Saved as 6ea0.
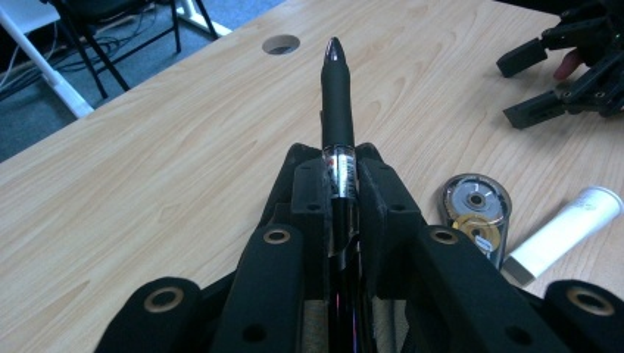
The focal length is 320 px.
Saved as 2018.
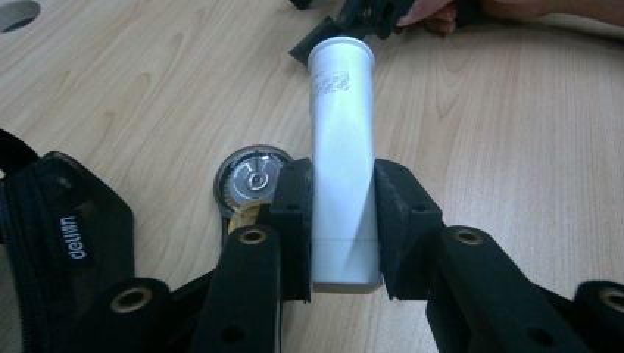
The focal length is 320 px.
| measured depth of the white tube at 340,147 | 109 millimeters. |
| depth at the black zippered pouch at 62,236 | 111 millimeters. |
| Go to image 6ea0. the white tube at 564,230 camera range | 206 millimeters. |
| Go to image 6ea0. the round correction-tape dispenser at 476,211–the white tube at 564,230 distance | 52 millimeters. |
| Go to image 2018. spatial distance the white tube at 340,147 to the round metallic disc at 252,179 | 85 millimeters. |
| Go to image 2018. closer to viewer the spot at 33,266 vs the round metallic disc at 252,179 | The spot at 33,266. |
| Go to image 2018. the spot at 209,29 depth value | 273 millimeters. |
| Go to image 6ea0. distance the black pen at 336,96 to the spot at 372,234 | 71 millimeters. |
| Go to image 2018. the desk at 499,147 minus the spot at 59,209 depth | 86 millimeters. |
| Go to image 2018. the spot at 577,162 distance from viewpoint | 198 millimeters. |
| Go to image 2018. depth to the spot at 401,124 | 216 millimeters. |
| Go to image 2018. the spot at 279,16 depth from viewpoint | 278 millimeters. |
